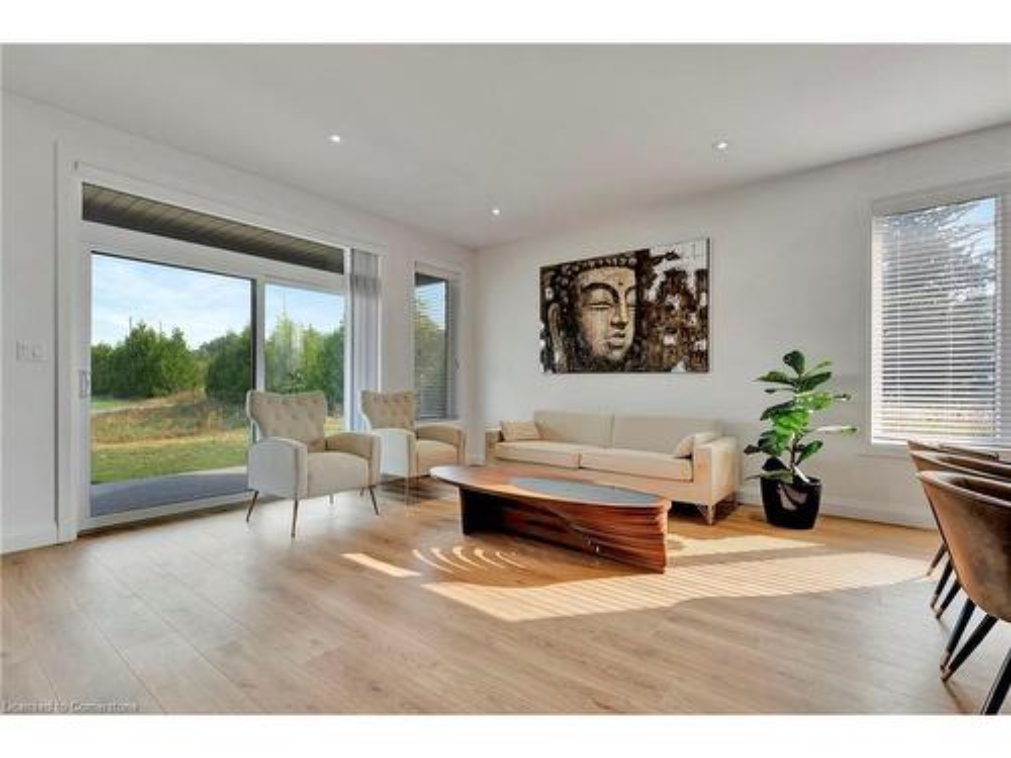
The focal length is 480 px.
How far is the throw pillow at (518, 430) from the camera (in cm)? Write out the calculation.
Opposite edges: (500, 431), (539, 430)
Real span ~ 38.6 cm
Span in the image = sqrt((539 - 500)**2 + (431 - 430)**2) = 39 px
Distance from the camera = focal length * real span / span in the image = 480 * 38.6 / 39 = 475.1 cm
